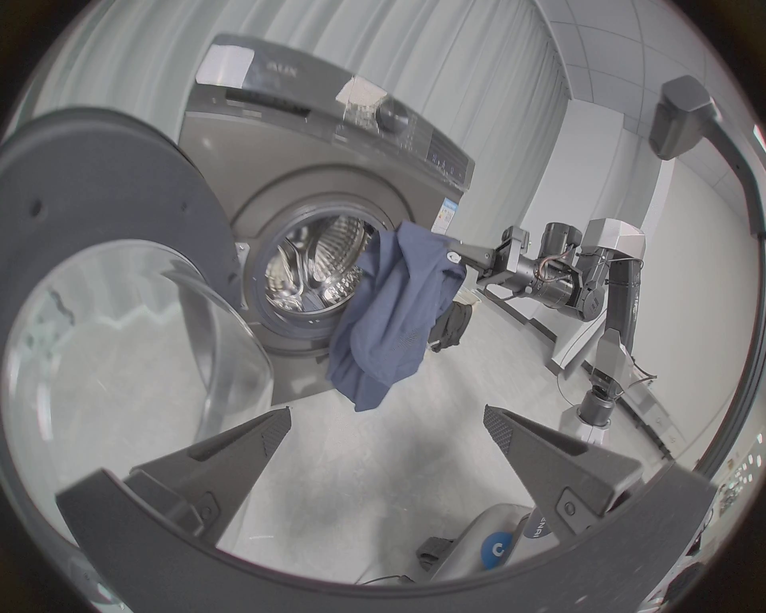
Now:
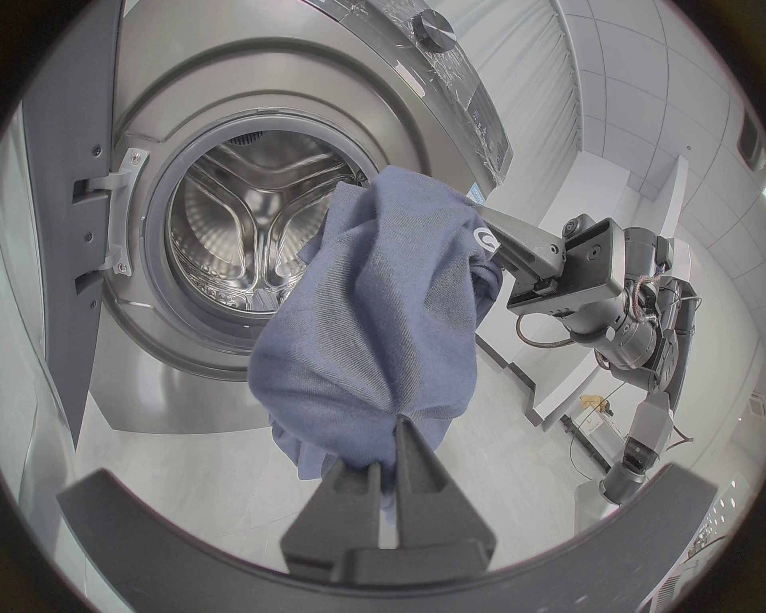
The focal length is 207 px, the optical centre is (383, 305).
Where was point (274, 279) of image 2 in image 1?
[314, 284]
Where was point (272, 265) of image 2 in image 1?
[311, 274]
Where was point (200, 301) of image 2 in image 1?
[282, 313]
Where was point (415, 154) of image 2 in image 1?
[397, 200]
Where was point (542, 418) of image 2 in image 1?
[562, 367]
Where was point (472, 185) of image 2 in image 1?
[443, 201]
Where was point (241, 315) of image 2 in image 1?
[306, 315]
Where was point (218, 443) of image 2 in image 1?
[297, 408]
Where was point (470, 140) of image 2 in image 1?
[433, 174]
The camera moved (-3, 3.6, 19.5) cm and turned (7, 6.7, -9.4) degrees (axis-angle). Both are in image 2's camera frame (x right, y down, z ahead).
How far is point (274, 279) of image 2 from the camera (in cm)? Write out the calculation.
Match in image 1: (314, 284)
Lens distortion: too large to triangulate
Depth by eye ~ 55.8 cm
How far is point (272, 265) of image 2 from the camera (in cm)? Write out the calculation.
Match in image 1: (311, 274)
Lens distortion: too large to triangulate
Depth by eye ~ 52.9 cm
